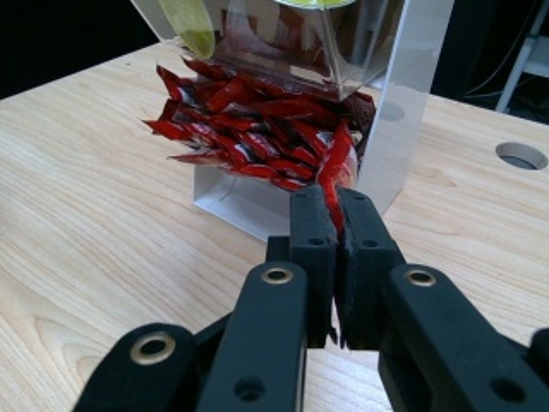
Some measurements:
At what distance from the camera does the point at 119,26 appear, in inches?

40.4 in

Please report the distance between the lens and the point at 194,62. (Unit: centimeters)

21.1 cm

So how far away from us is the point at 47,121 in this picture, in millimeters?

430 mm

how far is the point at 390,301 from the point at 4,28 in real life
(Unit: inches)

42.4 in

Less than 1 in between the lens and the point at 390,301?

no

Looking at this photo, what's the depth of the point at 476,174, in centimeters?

34.3 cm

